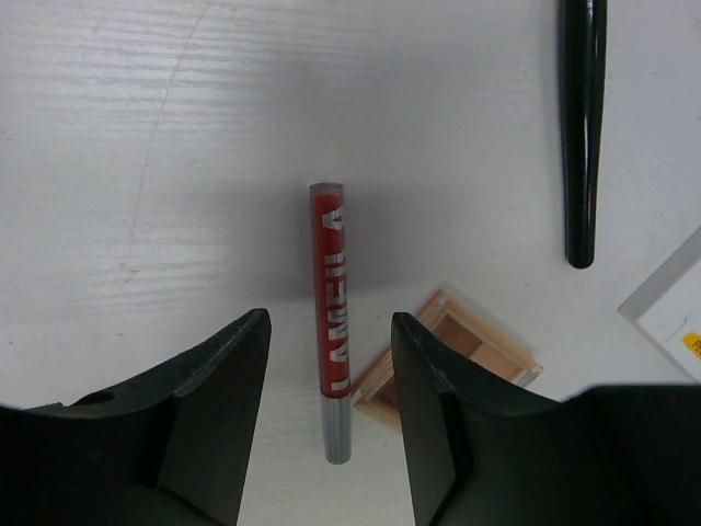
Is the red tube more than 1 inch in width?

nope

